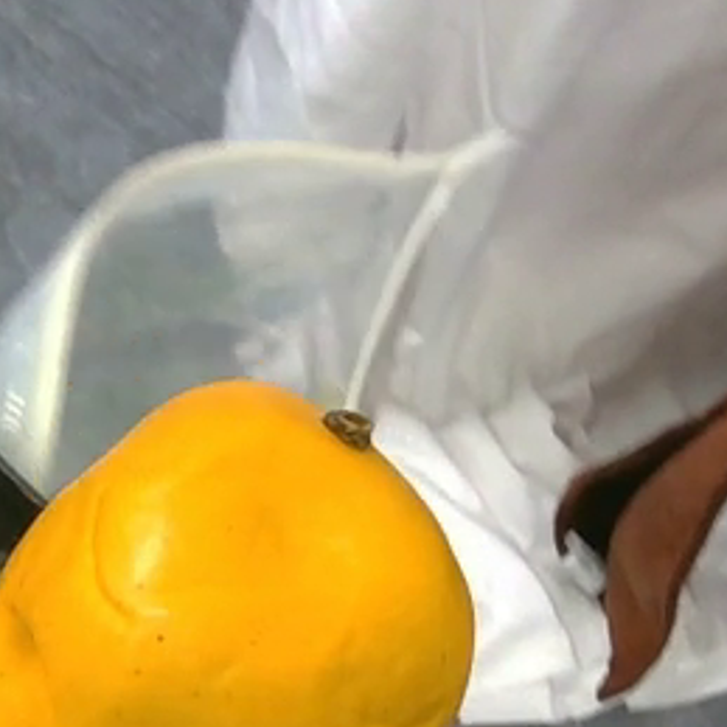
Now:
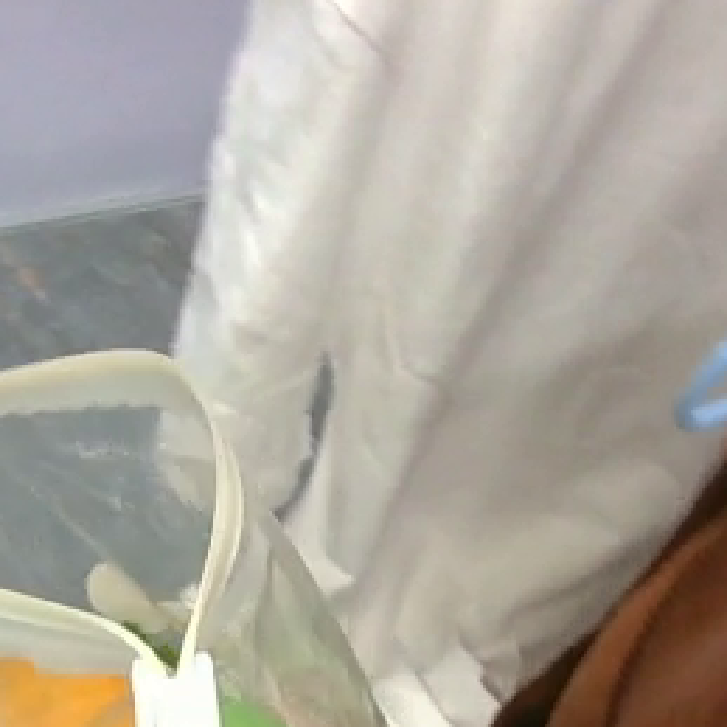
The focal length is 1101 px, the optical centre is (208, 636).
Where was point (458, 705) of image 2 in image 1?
[528, 453]
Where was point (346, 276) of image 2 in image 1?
[436, 24]
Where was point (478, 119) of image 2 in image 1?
out of view
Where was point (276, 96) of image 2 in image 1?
out of view
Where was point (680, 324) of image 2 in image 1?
out of view
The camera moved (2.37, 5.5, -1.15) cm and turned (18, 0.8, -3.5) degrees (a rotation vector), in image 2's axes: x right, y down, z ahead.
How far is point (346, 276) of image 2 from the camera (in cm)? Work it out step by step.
In image 1: (436, 24)
Lens distortion: small
Without the rotation = (436, 24) rotated by (-18, -0.8, 3.5) degrees = (419, 434)
Parallax in y = 434 - 276 = 158 px
Pixels from centre = 434 - 636 = -202 px
Depth = (focal length * move down - pixels from centre * move ahead) / parallax = (1101 * 5.5 - (-202) * (-1.15)) / 158 = (6055.5 - 232.3) / 158 = 5823.2 / 158 = 36.9 cm
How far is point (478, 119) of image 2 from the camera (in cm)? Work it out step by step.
In image 1: out of view, so can't triangulate
Depth by eye: about 33.4 cm
